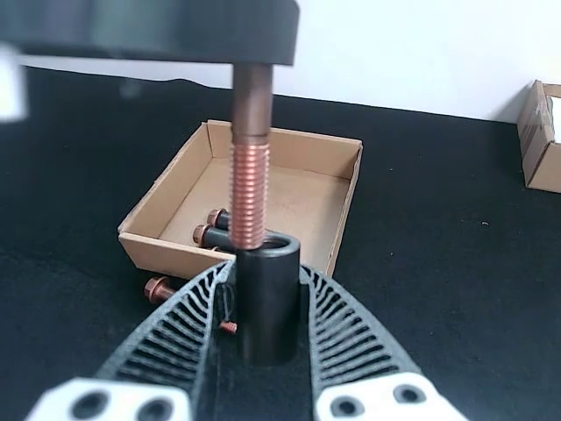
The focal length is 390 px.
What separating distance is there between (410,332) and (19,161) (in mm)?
425

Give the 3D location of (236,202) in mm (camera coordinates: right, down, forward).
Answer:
(-14, -2, 107)

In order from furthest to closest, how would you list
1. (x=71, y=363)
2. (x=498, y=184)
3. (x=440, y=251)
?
(x=498, y=184), (x=440, y=251), (x=71, y=363)

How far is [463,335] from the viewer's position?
0.27 metres

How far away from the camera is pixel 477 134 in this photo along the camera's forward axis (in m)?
0.43

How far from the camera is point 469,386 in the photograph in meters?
0.25

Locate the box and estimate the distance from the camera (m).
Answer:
(307,149), 0.377 m

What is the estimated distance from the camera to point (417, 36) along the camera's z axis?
0.41m

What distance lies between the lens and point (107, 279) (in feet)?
1.02

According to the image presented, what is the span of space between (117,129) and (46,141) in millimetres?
78

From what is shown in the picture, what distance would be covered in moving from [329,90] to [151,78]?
247 mm

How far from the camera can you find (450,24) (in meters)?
0.39

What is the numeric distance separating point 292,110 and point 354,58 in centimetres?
9.2

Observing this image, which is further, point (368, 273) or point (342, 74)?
point (342, 74)

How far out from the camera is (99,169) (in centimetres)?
41.1

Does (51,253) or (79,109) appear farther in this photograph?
(79,109)

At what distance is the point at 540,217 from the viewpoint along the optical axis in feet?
1.12

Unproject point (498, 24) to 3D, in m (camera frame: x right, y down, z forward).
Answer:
(0.198, -0.177, 0.377)

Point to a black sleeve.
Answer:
(265, 307)
